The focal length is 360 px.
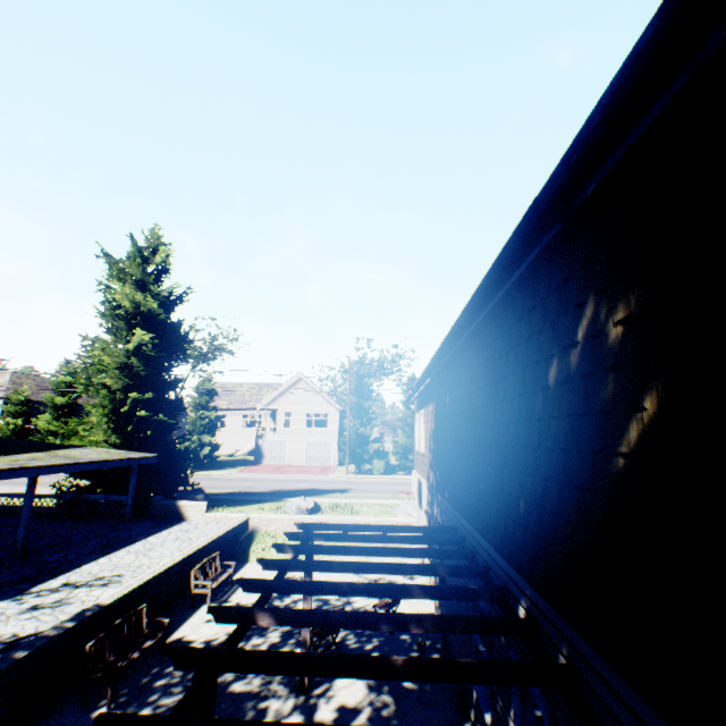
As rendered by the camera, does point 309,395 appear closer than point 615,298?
No

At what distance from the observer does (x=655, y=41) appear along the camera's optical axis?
1599 mm

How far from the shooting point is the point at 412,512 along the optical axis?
61.4 ft

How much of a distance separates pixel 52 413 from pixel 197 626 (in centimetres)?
4407

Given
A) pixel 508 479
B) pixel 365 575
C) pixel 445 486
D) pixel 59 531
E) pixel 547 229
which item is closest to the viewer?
pixel 547 229

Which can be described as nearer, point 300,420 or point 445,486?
point 445,486

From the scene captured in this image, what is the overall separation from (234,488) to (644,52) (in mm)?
30217

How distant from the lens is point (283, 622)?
154 inches

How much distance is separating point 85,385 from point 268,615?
64.2 feet

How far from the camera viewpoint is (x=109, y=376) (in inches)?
690

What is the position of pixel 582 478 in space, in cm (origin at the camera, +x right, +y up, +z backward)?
(176, -92, -291)

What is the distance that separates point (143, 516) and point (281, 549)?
15650 millimetres

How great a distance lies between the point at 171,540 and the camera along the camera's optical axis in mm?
13945

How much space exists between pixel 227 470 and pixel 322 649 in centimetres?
3426

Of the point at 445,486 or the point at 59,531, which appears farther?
the point at 59,531

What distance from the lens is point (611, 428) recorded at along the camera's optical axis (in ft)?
8.33

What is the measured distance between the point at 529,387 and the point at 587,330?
1228mm

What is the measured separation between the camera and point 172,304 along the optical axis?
65.4 ft

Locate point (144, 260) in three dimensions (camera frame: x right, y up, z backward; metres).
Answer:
(-11.49, 5.40, -19.09)

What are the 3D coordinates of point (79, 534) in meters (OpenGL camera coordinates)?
(-11.34, -6.88, -14.54)

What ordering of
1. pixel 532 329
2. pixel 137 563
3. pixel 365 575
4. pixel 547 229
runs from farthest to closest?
pixel 365 575
pixel 137 563
pixel 532 329
pixel 547 229

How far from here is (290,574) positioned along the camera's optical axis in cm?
1340

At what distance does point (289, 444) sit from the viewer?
4434 cm
